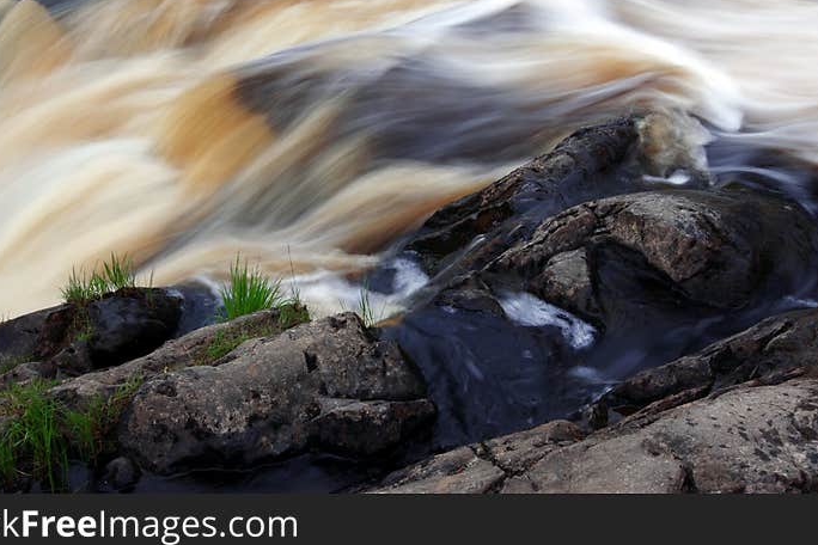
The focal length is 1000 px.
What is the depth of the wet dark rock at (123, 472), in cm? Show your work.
Edges: (102, 474), (140, 474)
Real size ~ 13.8 cm
Apparent size = 140 - 102 = 38 px
Depth = focal length * real size / apparent size = 1000 * 13.8 / 38 = 363.2 cm
